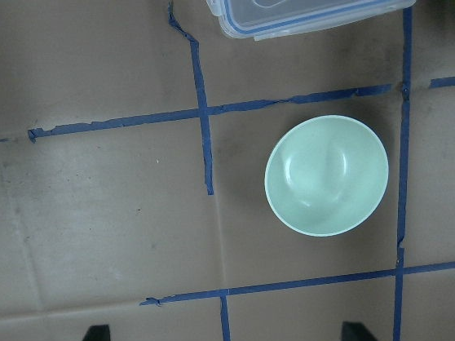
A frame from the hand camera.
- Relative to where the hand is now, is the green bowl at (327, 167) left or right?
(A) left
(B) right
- (B) right
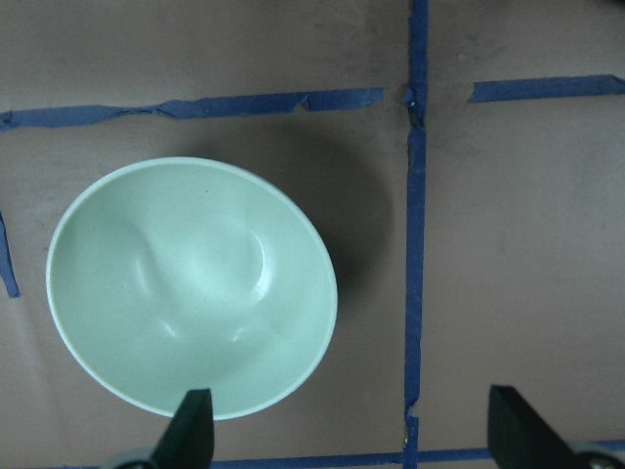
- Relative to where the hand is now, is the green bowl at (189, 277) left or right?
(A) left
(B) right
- (A) left
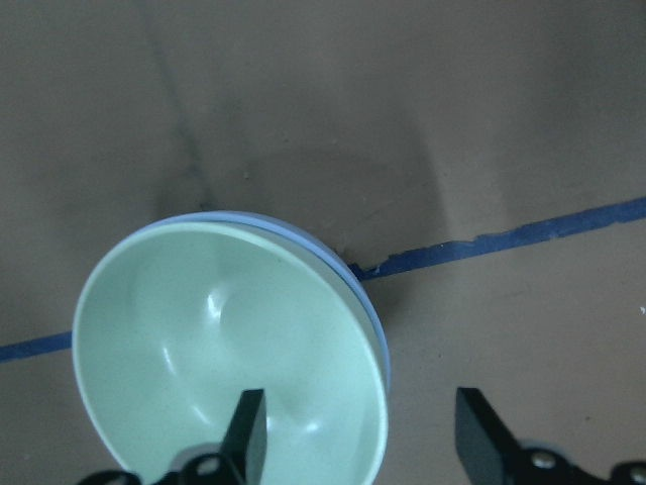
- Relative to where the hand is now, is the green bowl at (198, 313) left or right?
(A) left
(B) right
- (A) left
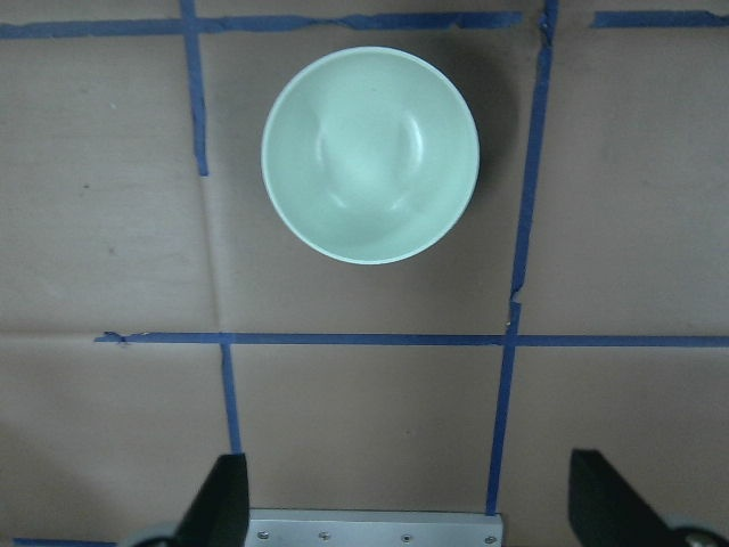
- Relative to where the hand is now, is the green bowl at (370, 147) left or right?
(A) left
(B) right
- (A) left
